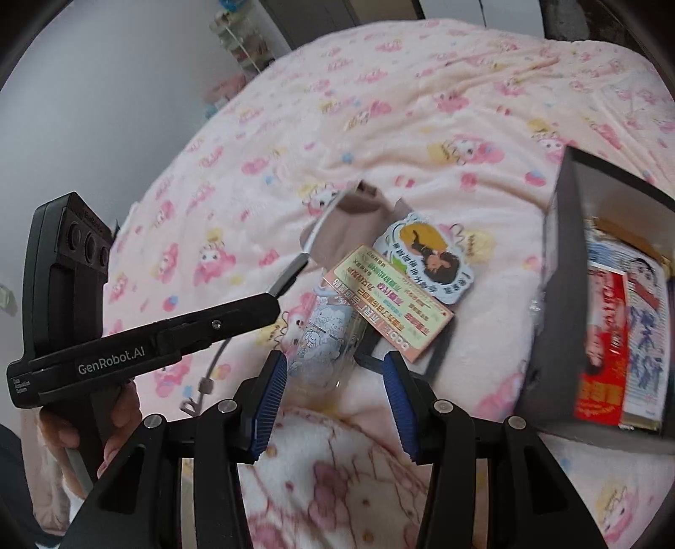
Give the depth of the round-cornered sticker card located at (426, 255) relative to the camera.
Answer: 22.5 centimeters
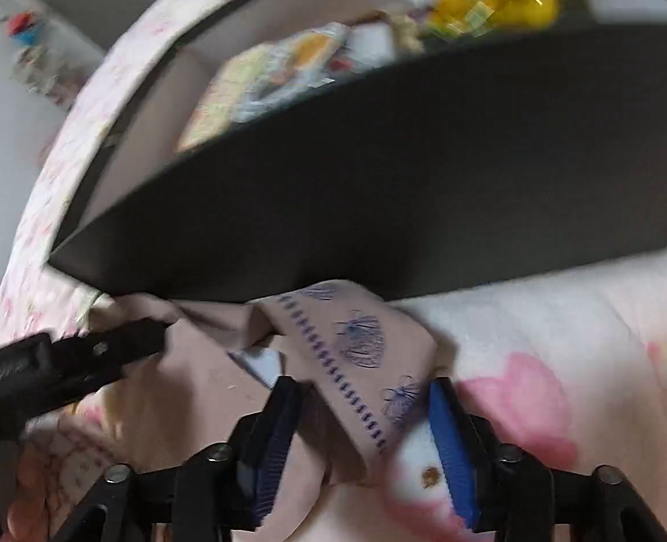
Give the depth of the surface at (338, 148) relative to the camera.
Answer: 6.8 centimeters
